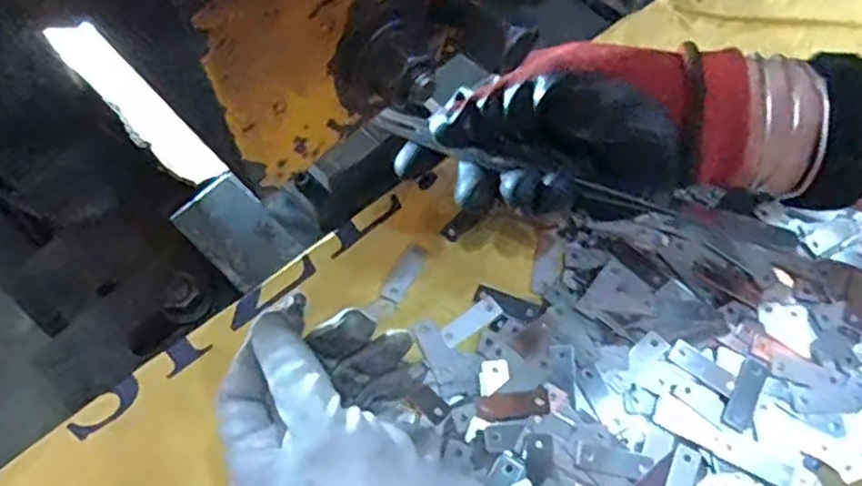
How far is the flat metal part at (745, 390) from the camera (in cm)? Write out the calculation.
Edges: (759, 360), (733, 429)
Physical size ≈ 3.5 cm
Apparent size = sqrt((759 - 733)^2 + (429 - 360)^2) = 74 px
Focal length ≈ 720 px
Distance from the camera = focal length * physical size / apparent size = 720 * 3.5 / 74 = 34.1 cm
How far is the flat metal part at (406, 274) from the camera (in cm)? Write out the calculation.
Edges: (421, 247), (388, 300)
Physical size ≈ 3.4 cm
Apparent size = sqrt((421 - 388)^2 + (300 - 247)^2) = 62 px
Distance from the camera = focal length * physical size / apparent size = 720 * 3.4 / 62 = 39.5 cm
